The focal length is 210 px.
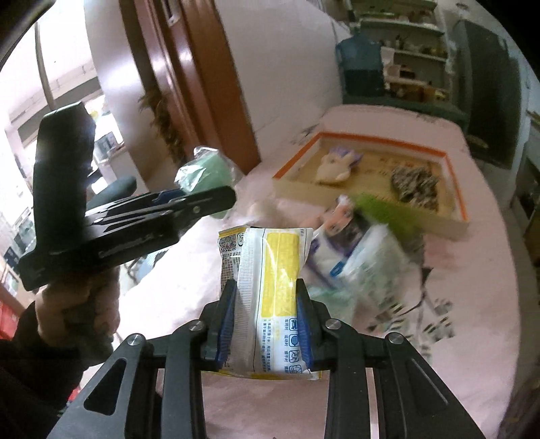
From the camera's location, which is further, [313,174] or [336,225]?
[313,174]

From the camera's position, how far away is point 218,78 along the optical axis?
0.30 m

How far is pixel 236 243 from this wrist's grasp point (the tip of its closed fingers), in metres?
0.04

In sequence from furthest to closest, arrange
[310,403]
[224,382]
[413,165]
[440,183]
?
[413,165] → [440,183] → [224,382] → [310,403]

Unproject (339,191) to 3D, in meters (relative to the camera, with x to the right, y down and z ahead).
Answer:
(0.098, -0.052, 0.262)

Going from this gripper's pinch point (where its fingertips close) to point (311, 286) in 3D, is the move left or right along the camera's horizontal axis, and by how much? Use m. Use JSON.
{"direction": "right", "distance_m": 0.046}

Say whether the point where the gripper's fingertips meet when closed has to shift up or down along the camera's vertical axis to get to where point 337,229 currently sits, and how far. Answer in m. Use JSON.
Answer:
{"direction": "up", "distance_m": 0.039}

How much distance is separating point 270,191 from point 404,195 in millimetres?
218

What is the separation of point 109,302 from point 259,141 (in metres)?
0.43

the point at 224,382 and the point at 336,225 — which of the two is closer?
the point at 224,382

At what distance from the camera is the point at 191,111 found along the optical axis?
13.35 inches

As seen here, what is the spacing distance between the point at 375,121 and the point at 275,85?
34.2 cm

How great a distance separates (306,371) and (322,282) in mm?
117

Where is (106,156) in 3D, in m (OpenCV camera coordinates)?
(-1.121, -0.531, 1.080)

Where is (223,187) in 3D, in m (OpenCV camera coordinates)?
(-0.034, -0.035, 0.161)

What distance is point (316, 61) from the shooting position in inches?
24.38

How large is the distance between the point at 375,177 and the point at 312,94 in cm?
53.1

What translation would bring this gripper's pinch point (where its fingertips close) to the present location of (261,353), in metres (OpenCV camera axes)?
(-0.003, 0.027, -0.034)

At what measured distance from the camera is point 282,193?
0.32m

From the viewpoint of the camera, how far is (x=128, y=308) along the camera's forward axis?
232 mm

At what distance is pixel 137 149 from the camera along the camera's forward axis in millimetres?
562

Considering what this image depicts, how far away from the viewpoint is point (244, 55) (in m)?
0.33

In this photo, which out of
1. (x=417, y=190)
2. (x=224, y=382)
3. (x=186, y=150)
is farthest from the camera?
(x=186, y=150)

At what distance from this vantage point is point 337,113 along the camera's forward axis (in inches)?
25.53

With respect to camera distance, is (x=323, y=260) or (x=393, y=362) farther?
(x=323, y=260)

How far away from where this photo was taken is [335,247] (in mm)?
199

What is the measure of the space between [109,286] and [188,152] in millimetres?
393
